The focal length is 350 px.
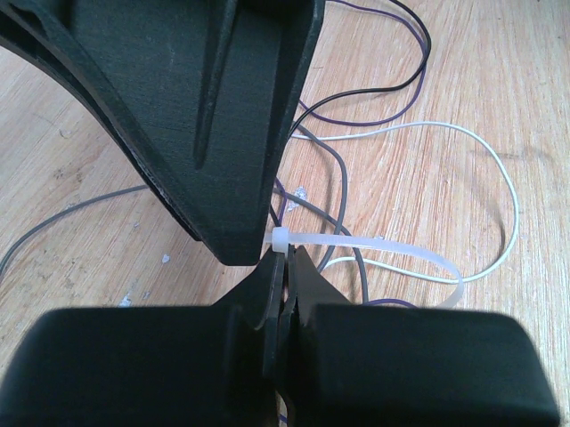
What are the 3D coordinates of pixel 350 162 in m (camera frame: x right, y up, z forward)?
(0.040, 0.032, 0.215)

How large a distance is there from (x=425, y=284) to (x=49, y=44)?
0.552 feet

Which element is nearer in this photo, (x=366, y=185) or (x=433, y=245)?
(x=433, y=245)

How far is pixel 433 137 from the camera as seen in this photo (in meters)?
0.212

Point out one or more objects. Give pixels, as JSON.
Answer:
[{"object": "thin wires", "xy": [501, 169]}, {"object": "white zip tie", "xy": [376, 245]}]

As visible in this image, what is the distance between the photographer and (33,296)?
0.682 ft

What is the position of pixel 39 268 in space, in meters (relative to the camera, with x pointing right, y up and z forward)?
(-0.155, -0.034, 0.218)

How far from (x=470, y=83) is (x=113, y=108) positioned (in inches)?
9.02

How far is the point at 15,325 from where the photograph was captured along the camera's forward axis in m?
0.200

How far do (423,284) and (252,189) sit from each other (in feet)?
0.361

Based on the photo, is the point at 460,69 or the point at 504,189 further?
the point at 460,69

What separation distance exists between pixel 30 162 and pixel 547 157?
35.4cm

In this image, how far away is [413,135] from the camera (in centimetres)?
21.6

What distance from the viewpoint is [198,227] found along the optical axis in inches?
3.92

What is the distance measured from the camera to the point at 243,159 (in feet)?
0.330

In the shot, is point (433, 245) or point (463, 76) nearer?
point (433, 245)

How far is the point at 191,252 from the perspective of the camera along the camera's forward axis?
0.203 m

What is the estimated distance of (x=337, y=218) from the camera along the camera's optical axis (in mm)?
197
